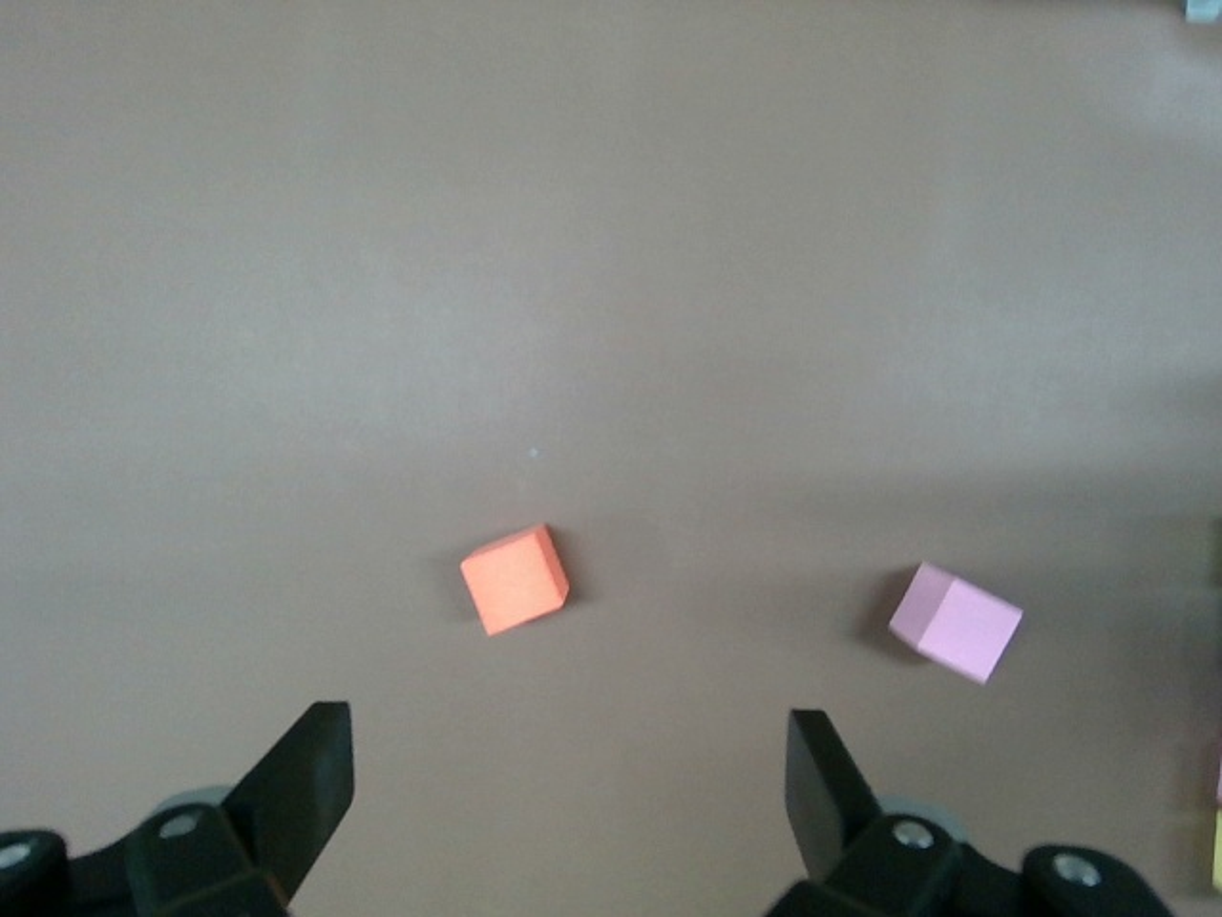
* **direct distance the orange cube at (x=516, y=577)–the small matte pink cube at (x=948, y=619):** 328mm.
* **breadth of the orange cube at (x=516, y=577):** 71mm.
